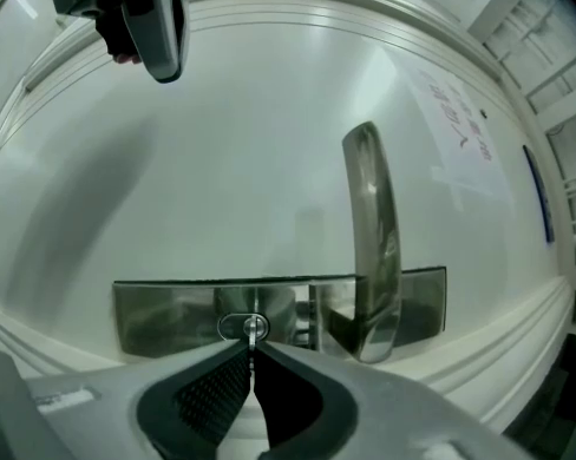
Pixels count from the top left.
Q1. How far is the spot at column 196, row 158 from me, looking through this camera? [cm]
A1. 15.2 cm

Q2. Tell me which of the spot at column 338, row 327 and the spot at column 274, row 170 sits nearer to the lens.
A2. The spot at column 338, row 327

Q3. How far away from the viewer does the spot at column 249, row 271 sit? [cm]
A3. 13.6 cm

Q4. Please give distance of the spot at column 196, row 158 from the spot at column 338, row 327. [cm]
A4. 19.4 cm

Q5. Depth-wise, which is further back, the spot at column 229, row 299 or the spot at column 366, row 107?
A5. The spot at column 366, row 107

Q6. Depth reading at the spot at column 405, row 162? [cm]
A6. 18.2 cm

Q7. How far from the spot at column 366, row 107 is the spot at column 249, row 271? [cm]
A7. 22.6 cm

